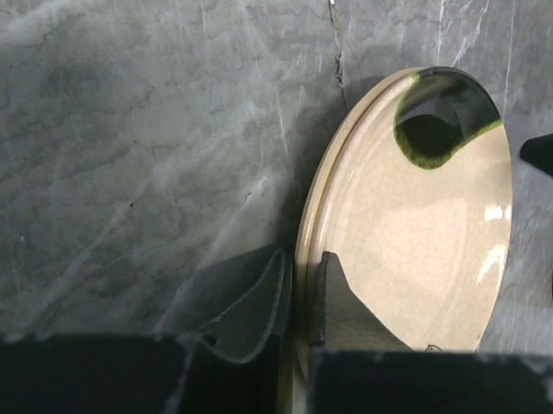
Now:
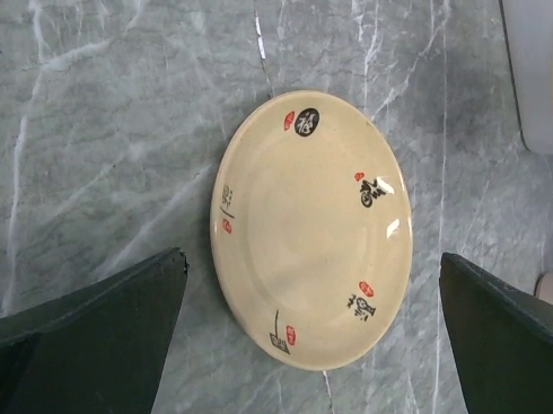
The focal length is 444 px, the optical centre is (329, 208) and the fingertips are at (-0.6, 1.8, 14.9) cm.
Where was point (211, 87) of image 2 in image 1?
[266, 55]
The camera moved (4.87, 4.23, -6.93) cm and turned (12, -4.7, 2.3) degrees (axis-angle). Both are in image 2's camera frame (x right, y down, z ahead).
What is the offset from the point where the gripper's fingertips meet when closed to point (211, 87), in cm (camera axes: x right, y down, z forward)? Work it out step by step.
In image 1: (266, 55)
Lens distortion: small
Corrected for the turn = (266, 55) rotated by (-12, 4.7, -2.3) degrees = (301, 156)
Parallax in x = 301 - 211 = 90 px
Pixels from centre = 301 - 329 = -28 px
Depth = (focal length * move right - pixels from centre * move ahead) / parallax = (444 * 4.87 - (-28) * (-6.93)) / 90 = (2162.28 - 194.04) / 90 = 1968.24 / 90 = 21.9 cm
Right of the camera = (x - centre x) * depth / focal length = (211 - 329) * 21.9 / 444 = -5.8 cm
Down from the camera = (y - centre y) * depth / focal length = (87 - 208) * 21.9 / 444 = -6.0 cm
From the fingertips = (right, down, depth) - fingertips = (-5.8, -6.0, 21.9) - (-0.6, 1.8, 14.9) = (-5.2, -7.8, 7.0) cm
Would the fingertips close on that exact spot? no
